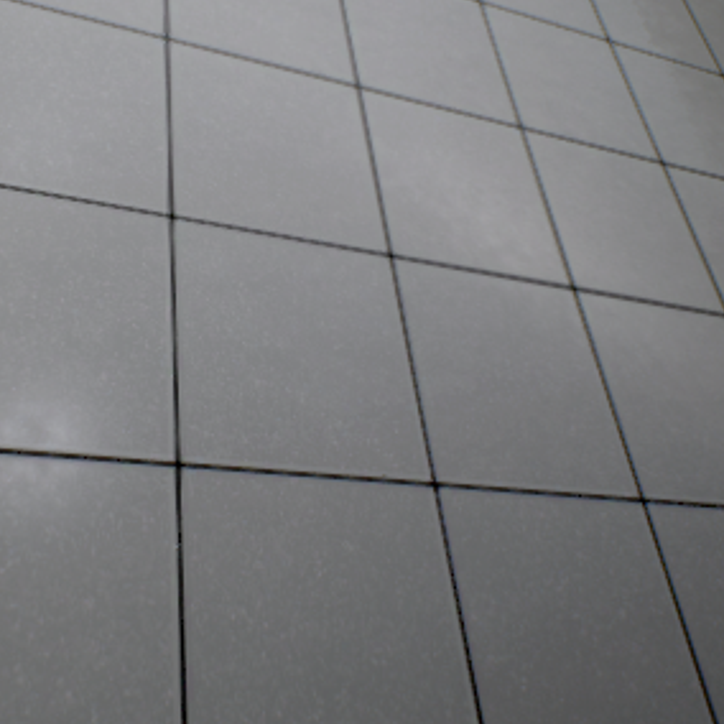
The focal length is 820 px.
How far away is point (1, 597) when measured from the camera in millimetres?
1122

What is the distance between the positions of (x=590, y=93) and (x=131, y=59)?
4.73 feet

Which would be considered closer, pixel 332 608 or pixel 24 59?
pixel 332 608

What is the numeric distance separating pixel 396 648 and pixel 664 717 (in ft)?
1.75

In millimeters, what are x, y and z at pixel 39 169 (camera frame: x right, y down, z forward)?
(-611, -364, 1432)

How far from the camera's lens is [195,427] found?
1.39 metres

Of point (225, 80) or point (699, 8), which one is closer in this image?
point (225, 80)

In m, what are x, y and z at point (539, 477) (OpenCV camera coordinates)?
(0.33, 0.21, 1.74)

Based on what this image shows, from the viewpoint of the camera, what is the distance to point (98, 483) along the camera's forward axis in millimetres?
1259

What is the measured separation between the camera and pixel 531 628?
5.16 ft

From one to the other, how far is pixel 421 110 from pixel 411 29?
1.03 ft

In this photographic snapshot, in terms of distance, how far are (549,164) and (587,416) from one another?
0.73 m

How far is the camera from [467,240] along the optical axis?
195 cm

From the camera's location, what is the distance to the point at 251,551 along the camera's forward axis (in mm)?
1351

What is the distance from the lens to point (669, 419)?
2.01m

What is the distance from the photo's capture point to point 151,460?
4.34ft

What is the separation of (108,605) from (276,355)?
1.78 ft

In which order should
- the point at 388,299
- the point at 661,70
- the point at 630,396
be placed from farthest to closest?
the point at 661,70, the point at 630,396, the point at 388,299

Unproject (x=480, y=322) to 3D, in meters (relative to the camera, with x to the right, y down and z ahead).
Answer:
(0.24, -0.10, 1.85)

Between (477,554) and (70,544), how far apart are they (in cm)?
74

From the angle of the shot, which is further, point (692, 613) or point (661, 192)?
point (661, 192)

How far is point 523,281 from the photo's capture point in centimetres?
198

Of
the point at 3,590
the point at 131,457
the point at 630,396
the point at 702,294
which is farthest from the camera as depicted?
the point at 702,294
